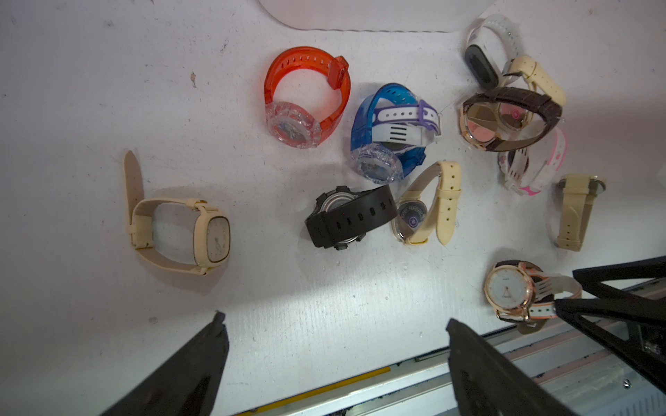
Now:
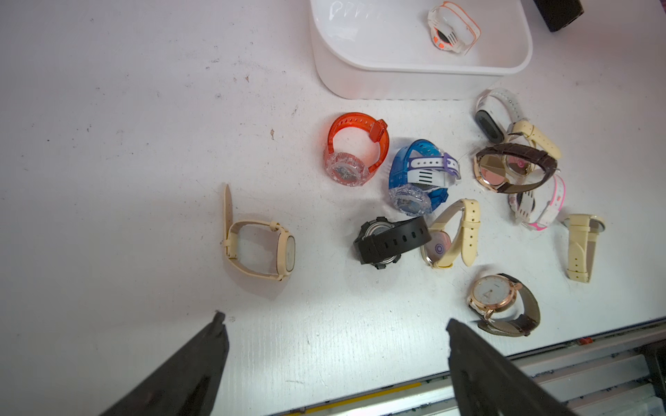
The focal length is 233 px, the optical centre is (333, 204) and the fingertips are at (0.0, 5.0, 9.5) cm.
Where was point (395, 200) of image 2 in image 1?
[359, 164]
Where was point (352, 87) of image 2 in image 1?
[302, 12]
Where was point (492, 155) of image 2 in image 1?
[482, 105]
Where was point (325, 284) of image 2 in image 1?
[273, 271]
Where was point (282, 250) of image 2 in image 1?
[201, 237]
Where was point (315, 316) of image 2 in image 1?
[261, 309]
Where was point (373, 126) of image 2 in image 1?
[330, 67]
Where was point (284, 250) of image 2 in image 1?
[204, 236]
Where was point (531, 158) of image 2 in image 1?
[530, 106]
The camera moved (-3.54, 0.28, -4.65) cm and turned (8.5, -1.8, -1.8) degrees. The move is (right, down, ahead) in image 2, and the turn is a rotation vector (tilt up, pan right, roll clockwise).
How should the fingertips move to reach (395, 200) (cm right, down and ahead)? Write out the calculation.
In image 1: (359, 164)
Lens distortion: small
Corrected for the turn = (359, 164) rotated by (-8.5, 1.8, 1.8) degrees = (367, 200)
Disparity in x = 367 - 395 = -28 px
Pixels from centre = 367 - 333 = 34 px
Depth = (focal length * move right - pixels from centre * move ahead) / disparity = (233 * (-3.54) - 34 * (-4.65)) / (-28) = (-824.82 - (-158.1)) / (-28) = -666.72 / (-28) = 23.8 cm
Right of the camera = (x - centre x) * depth / focal length = (395 - 333) * 23.8 / 233 = 6.3 cm
Down from the camera = (y - centre y) * depth / focal length = (200 - 204) * 23.8 / 233 = -0.4 cm
From the fingertips = (right, down, depth) - fingertips = (6.3, -0.4, 23.8) - (0.0, 5.0, 9.5) = (6.3, -5.4, 14.3) cm
Would the fingertips close on that exact spot? no
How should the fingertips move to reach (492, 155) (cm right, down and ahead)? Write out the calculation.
In image 1: (482, 105)
Lens distortion: small
Corrected for the turn = (482, 105) rotated by (-8.5, 1.8, 1.8) degrees = (487, 147)
Disparity in y = 147 - 155 = -8 px, too small to triangulate
Estimated depth ≈ 26.5 cm
Right of the camera ≈ 18.0 cm
Down from the camera ≈ -5.2 cm
From the fingertips = (right, down, depth) - fingertips = (18.0, -5.2, 26.5) - (0.0, 5.0, 9.5) = (18.0, -10.2, 17.0) cm
Would the fingertips close on that exact spot? no
